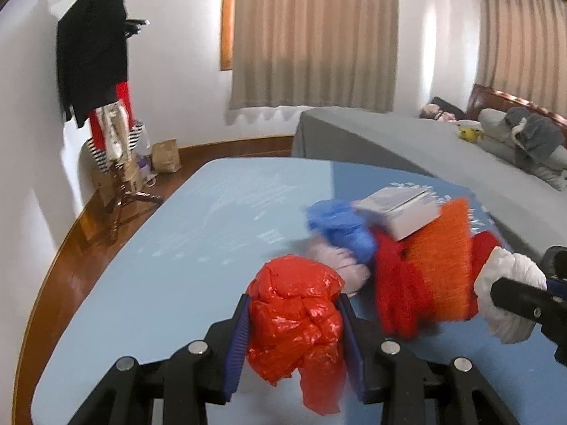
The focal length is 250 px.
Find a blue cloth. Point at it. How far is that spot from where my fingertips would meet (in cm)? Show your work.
Where the fingertips would meet: pixel (294, 306), depth ≈ 13.1 cm
Blue cloth: pixel (332, 219), depth ≈ 22.5 cm
Forward = object depth - fingertip depth = 22.5 - 13.1 = 9.4 cm
Right of the fingertips ≈ 3.4 cm
Down from the fingertips ≈ -5.5 cm
Straight-line distance = √(forward² + right² + down²) = √(9.4² + 3.4² + (-5.5)²) = 11.4 cm
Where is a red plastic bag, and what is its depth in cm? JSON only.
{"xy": [296, 319], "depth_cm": 9.5}
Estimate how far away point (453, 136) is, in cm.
143.3
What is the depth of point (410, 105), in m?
2.39
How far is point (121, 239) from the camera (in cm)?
114.5
